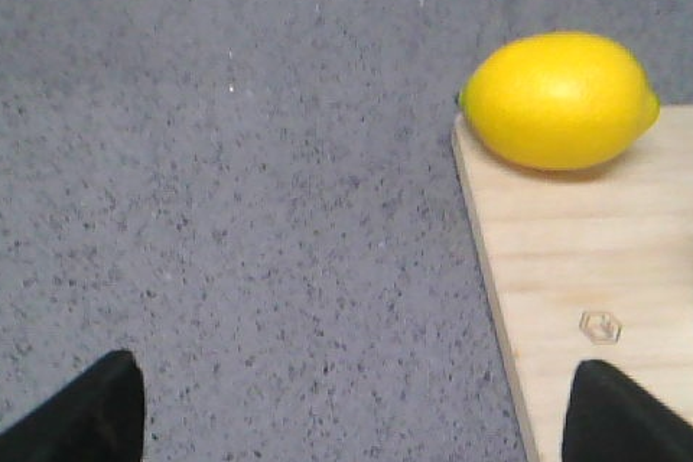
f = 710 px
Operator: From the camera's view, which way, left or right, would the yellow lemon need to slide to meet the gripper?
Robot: left
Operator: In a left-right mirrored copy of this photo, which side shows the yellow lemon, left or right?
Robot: left
